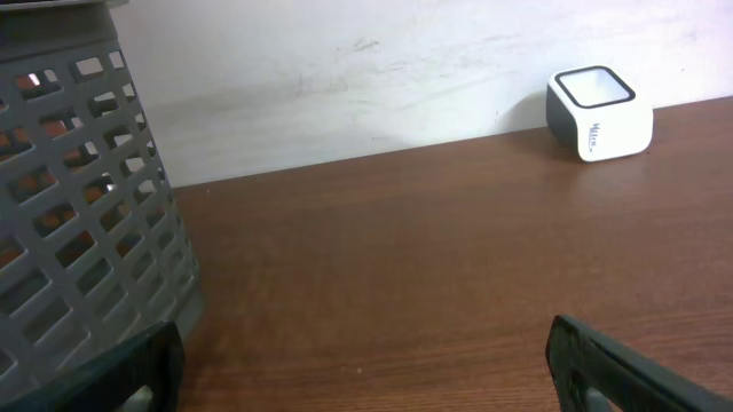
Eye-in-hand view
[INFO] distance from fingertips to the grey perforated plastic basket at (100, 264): 25.0 cm
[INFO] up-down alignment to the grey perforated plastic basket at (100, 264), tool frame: 7.9 cm down
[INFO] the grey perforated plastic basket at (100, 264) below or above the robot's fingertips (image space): above
